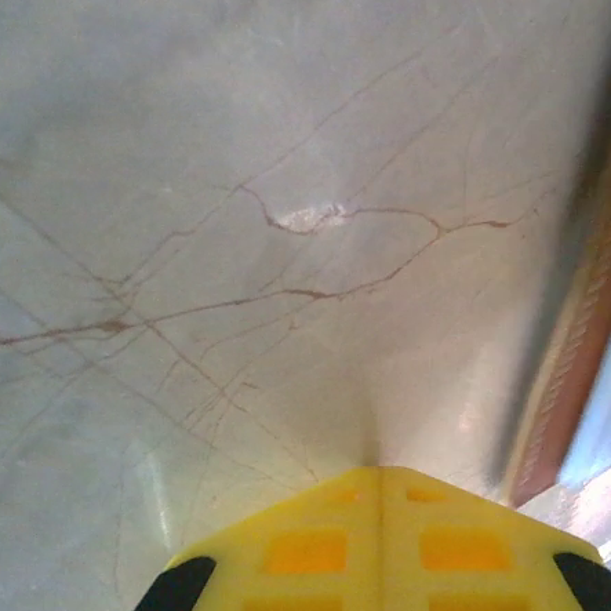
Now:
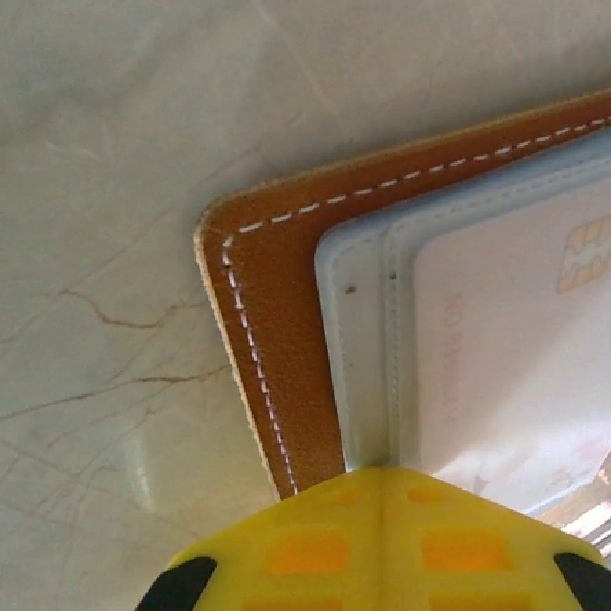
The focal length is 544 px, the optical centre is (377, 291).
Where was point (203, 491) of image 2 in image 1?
[325, 423]
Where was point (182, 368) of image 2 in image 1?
[326, 283]
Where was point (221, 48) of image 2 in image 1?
out of view
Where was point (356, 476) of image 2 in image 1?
moved
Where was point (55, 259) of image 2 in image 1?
[238, 152]
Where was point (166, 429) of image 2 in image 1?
[303, 349]
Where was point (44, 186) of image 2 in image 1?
[240, 74]
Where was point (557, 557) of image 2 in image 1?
on the gripper
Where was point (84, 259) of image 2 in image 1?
[261, 155]
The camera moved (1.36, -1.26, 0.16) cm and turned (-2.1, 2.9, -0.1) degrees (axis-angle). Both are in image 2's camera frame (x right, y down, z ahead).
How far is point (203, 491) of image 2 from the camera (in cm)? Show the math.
Same point in image 1: (325, 423)
Lens distortion: small
Without the rotation = (325, 423) rotated by (2.1, -2.9, 0.1) degrees = (297, 403)
Shift in x = 297 - 203 = 94 px
Pixels from centre = 297 - 377 = -80 px
Depth = (focal length * move right - pixels from centre * move ahead) / shift = (544 * 1.36 - (-80) * 0.16) / 94 = (739.84 - (-12.8)) / 94 = 752.64 / 94 = 8.0 cm
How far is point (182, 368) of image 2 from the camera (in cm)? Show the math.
Same point in image 1: (326, 283)
Lens distortion: small
Without the rotation = (326, 283) rotated by (2.1, -2.9, 0.1) degrees = (298, 263)
Shift in x = 298 - 182 = 116 px
Pixels from centre = 298 - 377 = -79 px
Depth = (focal length * move right - pixels from centre * move ahead) / shift = (544 * 1.36 - (-79) * 0.16) / 116 = (739.84 - (-12.64)) / 116 = 752.48 / 116 = 6.5 cm
